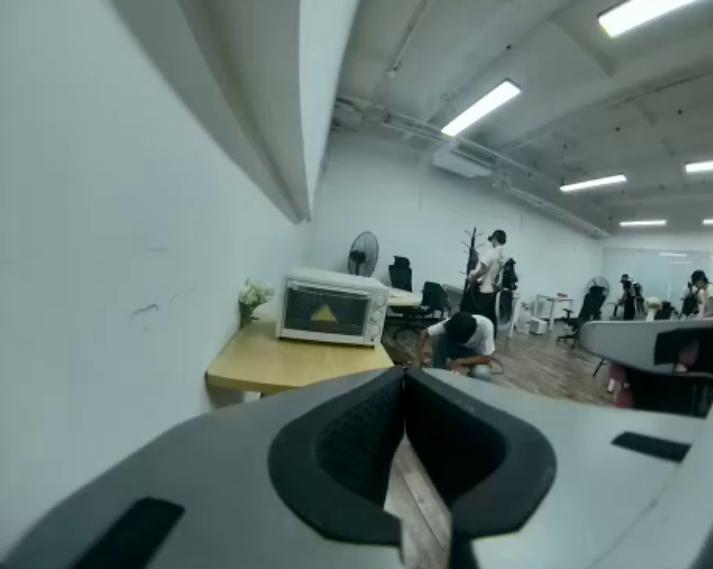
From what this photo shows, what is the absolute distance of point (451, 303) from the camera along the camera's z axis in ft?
11.840

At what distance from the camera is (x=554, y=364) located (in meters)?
2.523

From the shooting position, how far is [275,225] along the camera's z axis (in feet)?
4.829

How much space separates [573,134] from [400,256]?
334.4 centimetres

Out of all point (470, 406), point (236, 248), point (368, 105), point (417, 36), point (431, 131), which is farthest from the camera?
point (431, 131)

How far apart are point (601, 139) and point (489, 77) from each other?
85.10 inches

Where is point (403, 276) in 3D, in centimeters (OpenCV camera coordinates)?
(70.4, -11.3, 351.5)

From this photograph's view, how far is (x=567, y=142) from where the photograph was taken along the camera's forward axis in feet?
7.641

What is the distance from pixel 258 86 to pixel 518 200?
5.193m

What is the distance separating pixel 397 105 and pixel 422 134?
25.57 inches

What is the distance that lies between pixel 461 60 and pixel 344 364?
2.798m

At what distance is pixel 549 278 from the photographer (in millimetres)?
4260

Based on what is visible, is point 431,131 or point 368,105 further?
point 431,131

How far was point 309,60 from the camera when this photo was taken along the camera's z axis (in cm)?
40.7

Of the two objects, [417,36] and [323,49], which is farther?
[417,36]

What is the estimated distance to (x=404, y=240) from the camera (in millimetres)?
3745

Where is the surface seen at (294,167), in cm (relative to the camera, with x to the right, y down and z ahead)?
(-30.8, -54.1, 102.9)

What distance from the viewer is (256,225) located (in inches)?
39.77

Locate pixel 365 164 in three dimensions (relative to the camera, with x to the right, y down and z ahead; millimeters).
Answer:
(109, -1942, 3525)

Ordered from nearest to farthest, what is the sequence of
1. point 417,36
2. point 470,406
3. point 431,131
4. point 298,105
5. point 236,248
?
point 470,406, point 298,105, point 236,248, point 417,36, point 431,131

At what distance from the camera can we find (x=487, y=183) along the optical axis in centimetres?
384.5

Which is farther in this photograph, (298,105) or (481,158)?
(481,158)

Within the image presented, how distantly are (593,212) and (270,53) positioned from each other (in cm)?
702.0
